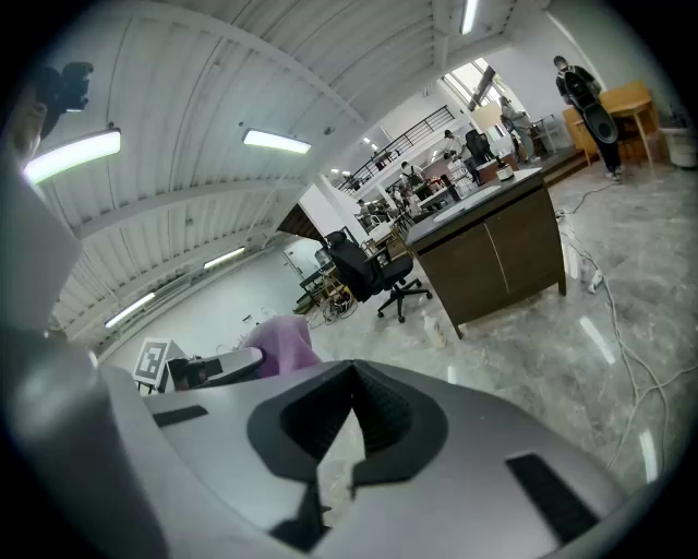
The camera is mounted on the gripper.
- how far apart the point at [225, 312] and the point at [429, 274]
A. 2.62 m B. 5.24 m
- B
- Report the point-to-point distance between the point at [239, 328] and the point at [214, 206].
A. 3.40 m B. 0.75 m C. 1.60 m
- A
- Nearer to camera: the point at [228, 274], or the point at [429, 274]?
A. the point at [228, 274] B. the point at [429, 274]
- B
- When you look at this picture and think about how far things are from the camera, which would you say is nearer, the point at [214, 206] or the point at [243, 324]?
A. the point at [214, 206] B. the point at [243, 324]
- A
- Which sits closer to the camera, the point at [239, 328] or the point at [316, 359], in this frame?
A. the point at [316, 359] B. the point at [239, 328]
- A
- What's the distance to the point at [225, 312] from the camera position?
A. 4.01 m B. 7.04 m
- A
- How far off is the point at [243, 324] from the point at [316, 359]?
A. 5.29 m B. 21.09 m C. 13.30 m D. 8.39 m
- A
